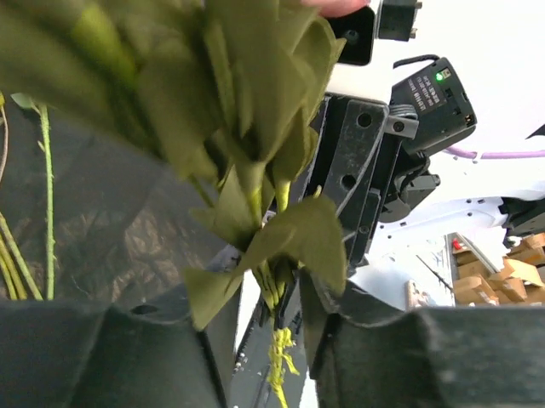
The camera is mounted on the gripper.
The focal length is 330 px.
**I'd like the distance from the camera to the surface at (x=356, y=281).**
I'd say 717 millimetres.

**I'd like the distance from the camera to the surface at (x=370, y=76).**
I'd say 182 millimetres.

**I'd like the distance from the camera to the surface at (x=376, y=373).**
I'd say 55 millimetres.

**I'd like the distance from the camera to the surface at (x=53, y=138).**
I'd say 428 millimetres.

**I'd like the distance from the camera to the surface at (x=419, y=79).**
I'd say 242 millimetres.

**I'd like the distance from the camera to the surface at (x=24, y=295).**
I'd say 331 millimetres.

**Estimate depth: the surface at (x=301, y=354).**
It's roughly 522 millimetres from the lens.

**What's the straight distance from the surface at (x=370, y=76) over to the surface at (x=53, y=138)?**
I'd say 421 millimetres.

